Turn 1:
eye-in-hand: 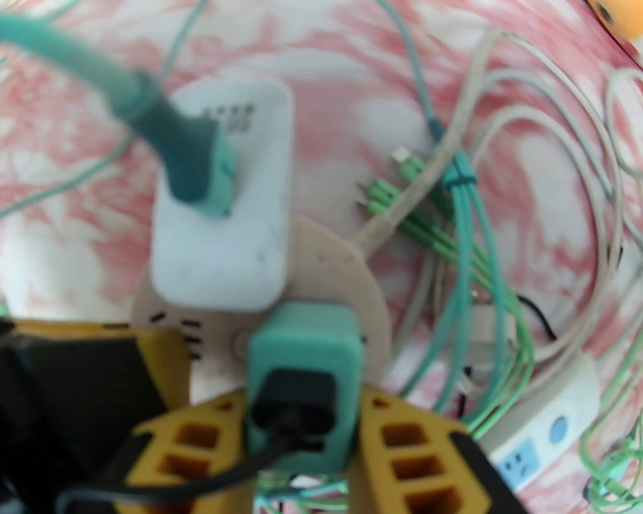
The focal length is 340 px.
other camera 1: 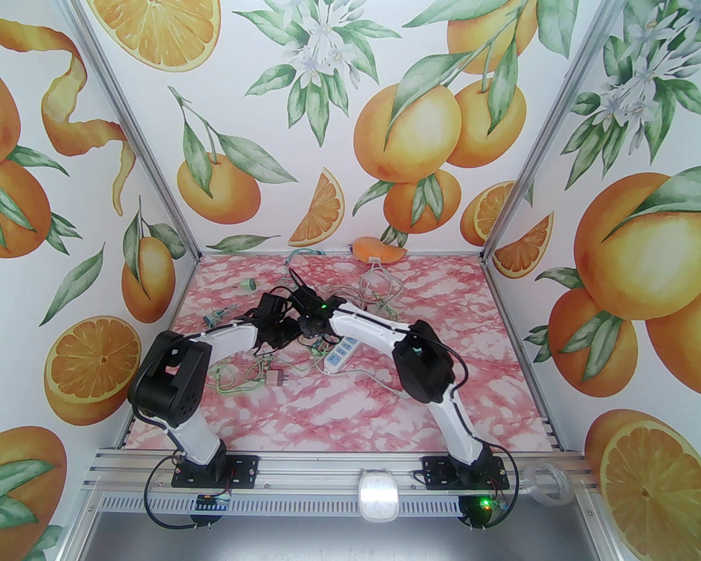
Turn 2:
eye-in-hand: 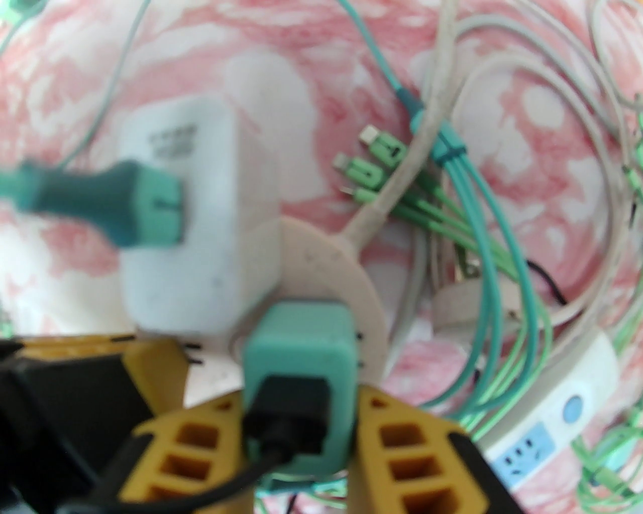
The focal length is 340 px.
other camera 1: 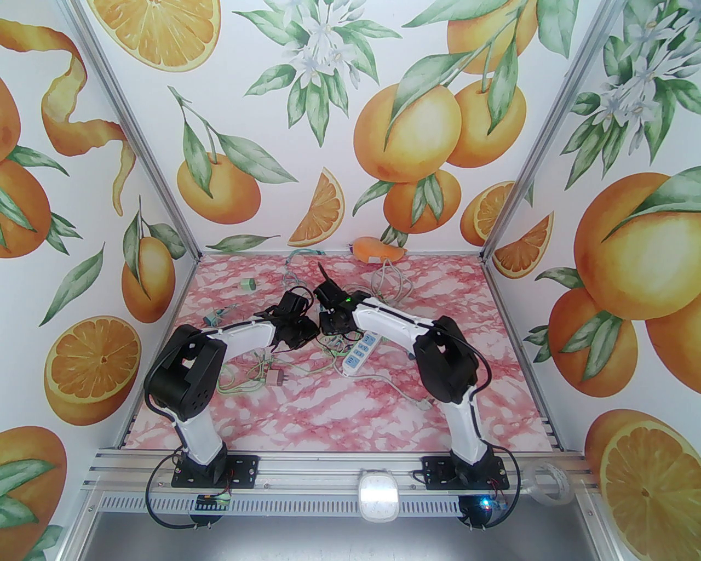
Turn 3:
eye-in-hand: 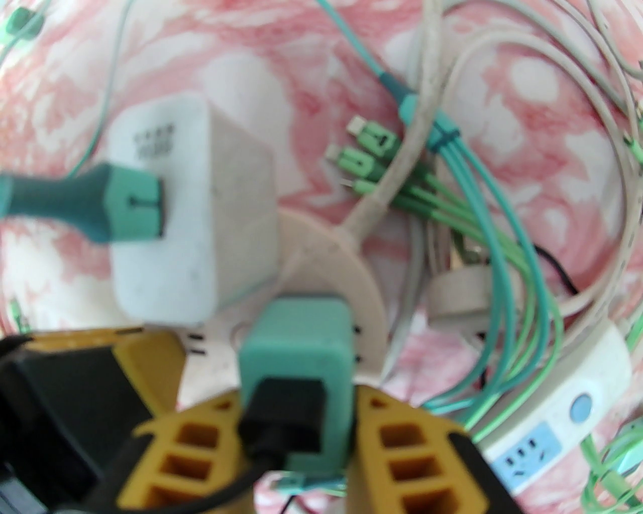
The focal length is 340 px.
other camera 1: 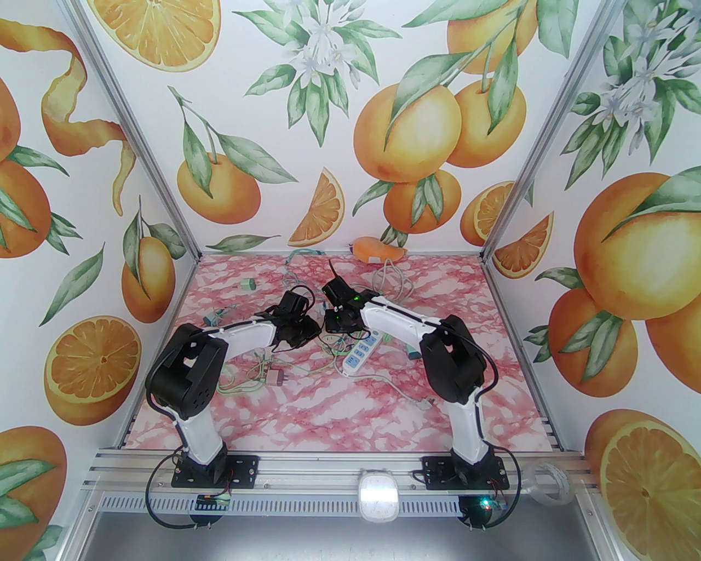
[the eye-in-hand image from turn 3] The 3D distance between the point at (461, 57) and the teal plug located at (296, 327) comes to 0.132 m.
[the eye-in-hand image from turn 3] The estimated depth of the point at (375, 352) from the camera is 0.108 m.
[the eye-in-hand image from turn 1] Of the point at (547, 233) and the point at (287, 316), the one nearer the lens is the point at (287, 316).
